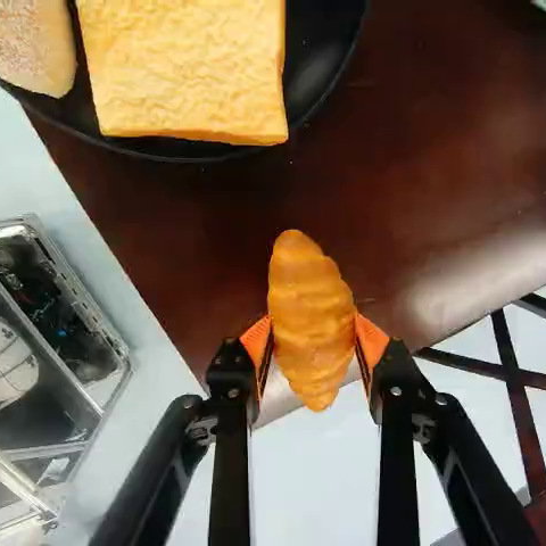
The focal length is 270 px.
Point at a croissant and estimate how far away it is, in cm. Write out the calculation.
Pixel: (311, 313)
Edge pixels: (272, 320), (353, 320)
Size in the image = 353 - 272 = 81 px
Real size ≈ 5.4 cm
Depth = focal length · real size / size in the image = 270 · 5.4 / 81 = 18.0 cm
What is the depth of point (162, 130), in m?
0.158
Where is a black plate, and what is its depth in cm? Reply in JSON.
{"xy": [331, 56], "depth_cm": 18.4}
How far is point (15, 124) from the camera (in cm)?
66.9
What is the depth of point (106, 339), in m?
0.856
